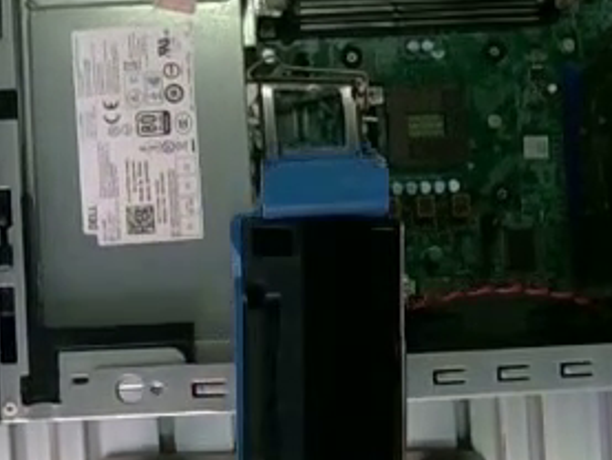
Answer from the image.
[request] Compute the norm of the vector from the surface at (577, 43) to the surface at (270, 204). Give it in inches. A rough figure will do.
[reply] Best guess: 15 in.
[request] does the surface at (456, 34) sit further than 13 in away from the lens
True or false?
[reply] true
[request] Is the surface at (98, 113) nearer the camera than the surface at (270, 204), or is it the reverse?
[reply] The surface at (270, 204) is nearer the lens.
